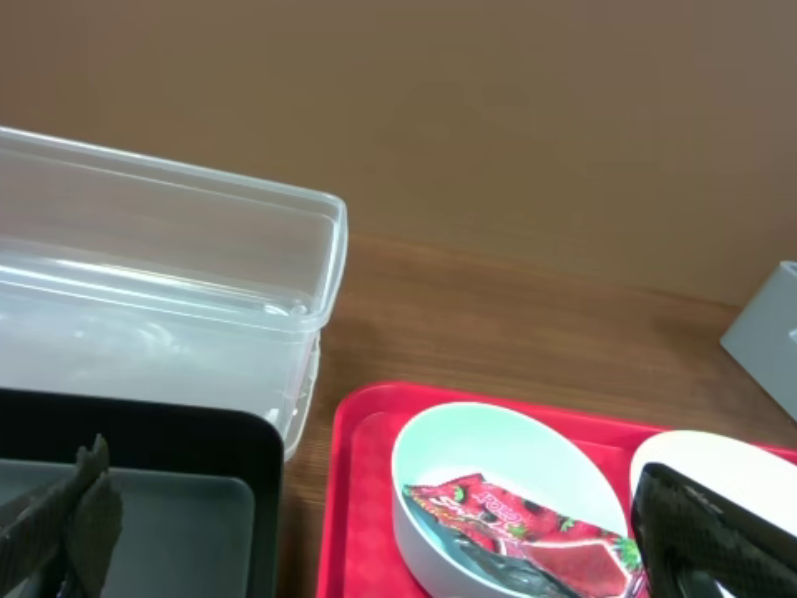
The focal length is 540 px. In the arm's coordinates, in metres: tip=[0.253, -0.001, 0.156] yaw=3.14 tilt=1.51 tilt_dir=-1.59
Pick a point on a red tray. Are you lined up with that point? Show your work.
Red tray: pixel (362, 565)
Where the gripper would land if lowered vertically: below the image
Gap right in the image ≈ 0.031 m
Gap up in the image ≈ 0.101 m
Image right, in the arm's axes = (cos(yaw), sin(yaw)) = (cos(3.14), sin(3.14)) = (-1.000, 0.002)
Image up, in the arm's axes = (-sin(yaw), cos(yaw)) = (-0.002, -1.000)
Move = gap right × image right + gap up × image up = 0.031 × (-1.000, 0.002) + 0.101 × (-0.002, -1.000) = (-0.031, -0.101) m
Goal = tip + move = (0.253, -0.001) + (-0.031, -0.101) = (0.222, -0.102) m
Length of the move = √((-0.031)² + (-0.101)²) = 0.106 m
Lined up (within 0.02 m)? 0.106 ≥ 0.02, so no
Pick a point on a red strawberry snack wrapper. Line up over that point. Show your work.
Red strawberry snack wrapper: pixel (538, 550)
Where the gripper would land if lowered vertically: below the image
Gap right in the image ≈ 0.106 m
Gap up in the image ≈ 0.092 m
Image right, in the arm's axes = (cos(yaw), sin(yaw)) = (cos(3.14), sin(3.14)) = (-1.000, 0.002)
Image up, in the arm's axes = (-sin(yaw), cos(yaw)) = (-0.002, -1.000)
Move = gap right × image right + gap up × image up = 0.106 × (-1.000, 0.002) + 0.092 × (-0.002, -1.000) = (-0.106, -0.092) m
Goal = tip + move = (0.253, -0.001) + (-0.106, -0.092) = (0.147, -0.093) m
Length of the move = √((-0.106)² + (-0.092)²) = 0.140 m
Already lined up (within 0.02 m)? 0.140 ≥ 0.02, so no
